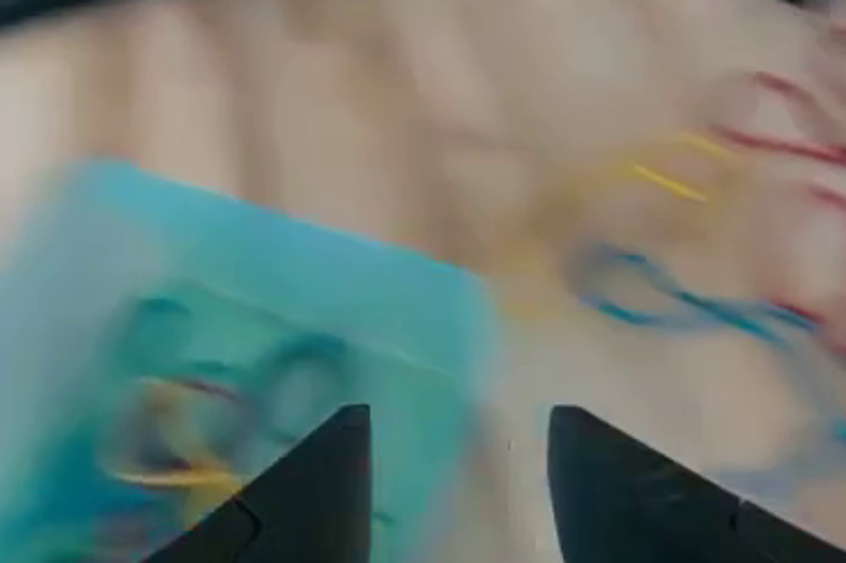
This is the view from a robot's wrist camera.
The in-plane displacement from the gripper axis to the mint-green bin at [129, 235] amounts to 13 cm to the left and 3 cm down.
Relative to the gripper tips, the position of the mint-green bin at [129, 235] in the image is higher.
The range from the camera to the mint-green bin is 33 cm.
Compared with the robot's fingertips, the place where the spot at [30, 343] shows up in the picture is higher.
